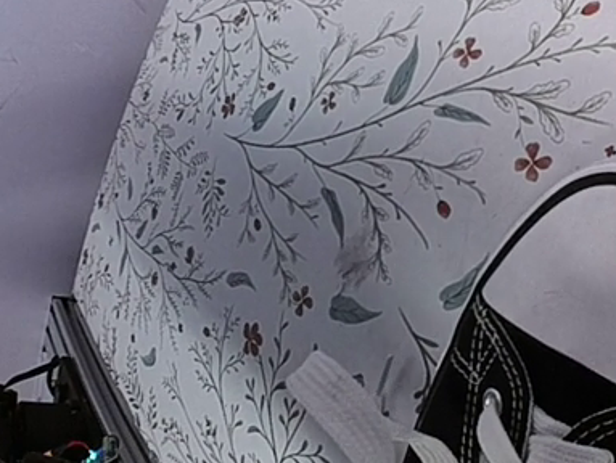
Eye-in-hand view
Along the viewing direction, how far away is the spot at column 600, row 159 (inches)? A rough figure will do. 6 inches.
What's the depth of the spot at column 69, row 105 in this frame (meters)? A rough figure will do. 0.60 meters.
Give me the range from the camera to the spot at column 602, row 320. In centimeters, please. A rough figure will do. 11 centimeters.
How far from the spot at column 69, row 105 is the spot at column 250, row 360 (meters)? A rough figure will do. 0.45 meters.
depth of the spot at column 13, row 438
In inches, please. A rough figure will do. 16 inches.
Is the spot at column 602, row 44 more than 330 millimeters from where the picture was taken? Nope.
